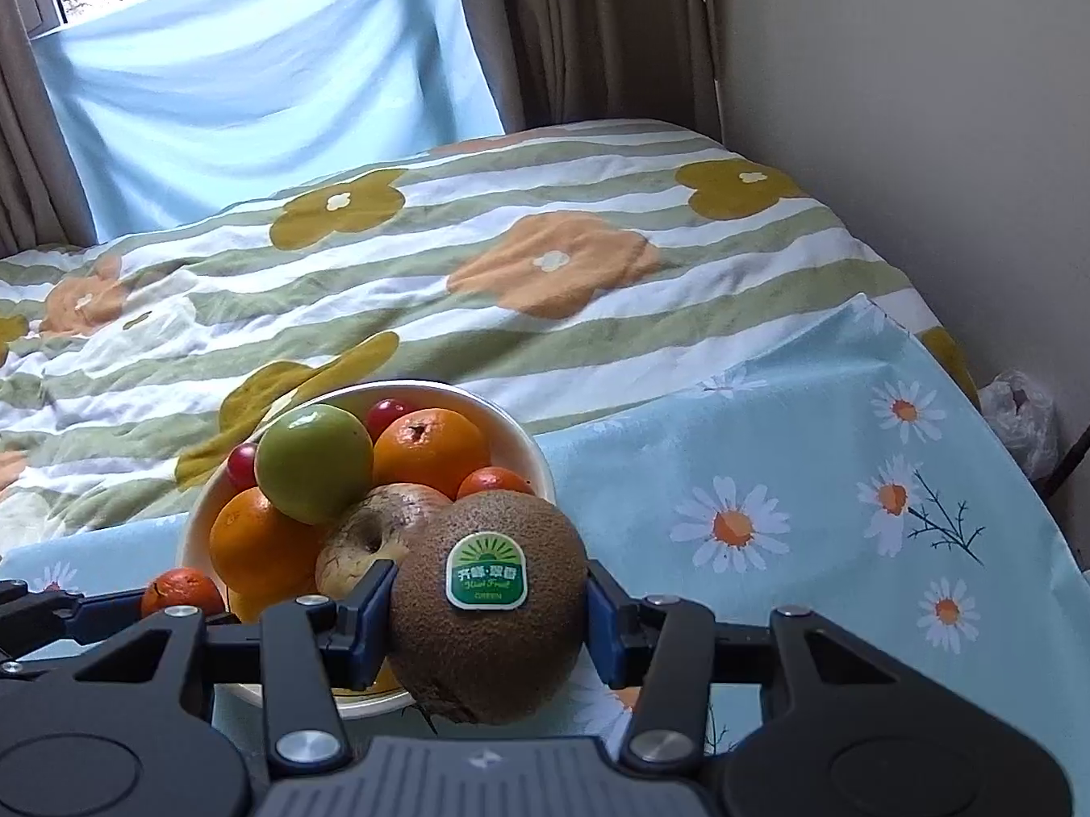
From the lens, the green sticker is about 0.12m away.
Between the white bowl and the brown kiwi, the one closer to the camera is the brown kiwi.
